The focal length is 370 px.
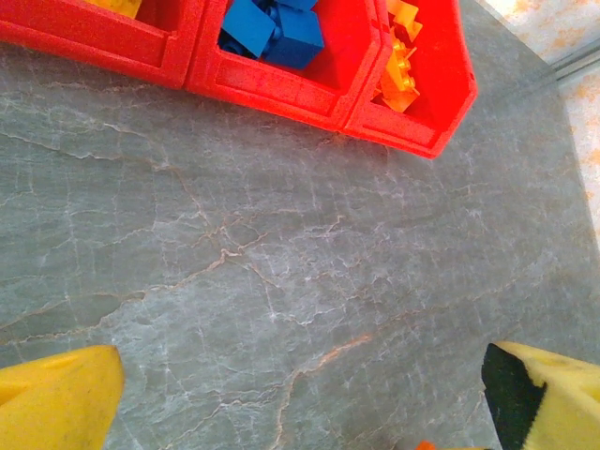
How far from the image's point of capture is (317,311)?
268mm

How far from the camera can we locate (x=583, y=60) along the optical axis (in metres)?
0.709

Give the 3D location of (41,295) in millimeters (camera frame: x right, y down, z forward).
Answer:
(-124, 34, 179)

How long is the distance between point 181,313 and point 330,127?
168 mm

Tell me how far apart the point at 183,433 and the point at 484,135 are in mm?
479

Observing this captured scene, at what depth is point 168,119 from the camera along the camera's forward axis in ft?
0.780

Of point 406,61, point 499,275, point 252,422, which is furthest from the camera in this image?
point 499,275

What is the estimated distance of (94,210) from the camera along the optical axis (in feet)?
0.659

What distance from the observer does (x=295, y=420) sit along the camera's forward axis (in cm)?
23.9

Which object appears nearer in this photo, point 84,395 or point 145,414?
point 84,395

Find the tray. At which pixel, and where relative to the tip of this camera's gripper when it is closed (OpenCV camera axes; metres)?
(282, 88), offset (-0.010, -0.126, 0.152)

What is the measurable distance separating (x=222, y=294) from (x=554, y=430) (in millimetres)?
188

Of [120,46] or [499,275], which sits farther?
[499,275]

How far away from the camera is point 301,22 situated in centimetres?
27.9

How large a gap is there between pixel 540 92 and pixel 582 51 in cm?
17.4

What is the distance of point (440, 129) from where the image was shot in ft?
1.095

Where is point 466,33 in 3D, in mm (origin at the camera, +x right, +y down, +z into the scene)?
(247, -278, 527)

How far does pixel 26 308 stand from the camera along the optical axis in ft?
0.572
